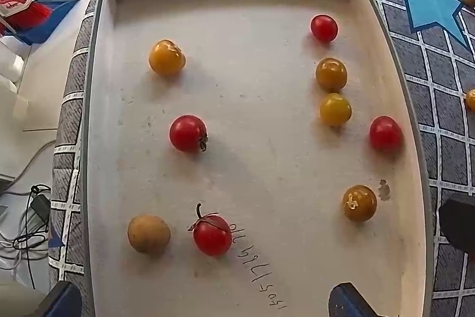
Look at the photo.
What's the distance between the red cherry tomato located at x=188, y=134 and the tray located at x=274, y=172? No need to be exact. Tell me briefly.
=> roughly 60 millimetres
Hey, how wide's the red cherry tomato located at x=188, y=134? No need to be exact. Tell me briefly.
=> Around 23 millimetres, I'd say.
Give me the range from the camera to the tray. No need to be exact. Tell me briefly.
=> 189 millimetres or so.
